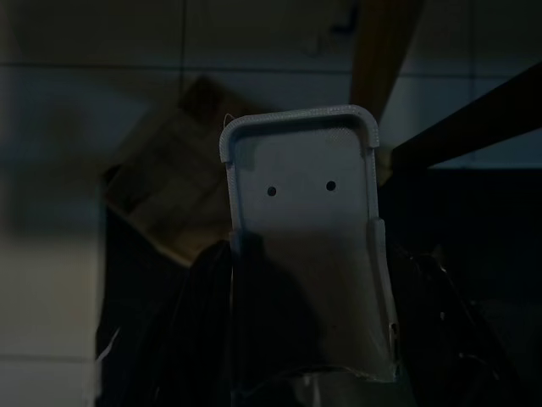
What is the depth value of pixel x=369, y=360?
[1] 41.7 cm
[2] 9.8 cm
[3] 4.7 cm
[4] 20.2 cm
2
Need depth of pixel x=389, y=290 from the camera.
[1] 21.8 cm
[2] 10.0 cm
2
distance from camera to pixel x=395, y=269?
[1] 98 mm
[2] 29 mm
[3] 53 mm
1
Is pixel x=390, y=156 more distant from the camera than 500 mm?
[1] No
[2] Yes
2
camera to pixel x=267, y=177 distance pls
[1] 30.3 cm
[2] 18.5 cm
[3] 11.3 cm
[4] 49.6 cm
3
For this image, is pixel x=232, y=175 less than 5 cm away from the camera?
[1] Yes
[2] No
2
